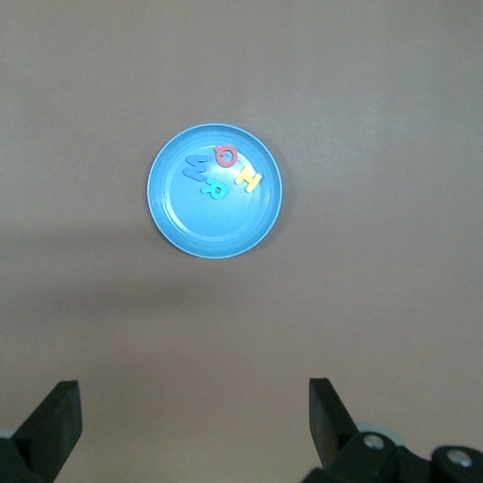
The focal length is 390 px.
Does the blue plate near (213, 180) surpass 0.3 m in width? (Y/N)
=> N
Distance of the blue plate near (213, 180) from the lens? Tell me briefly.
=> Maybe 0.587 m.
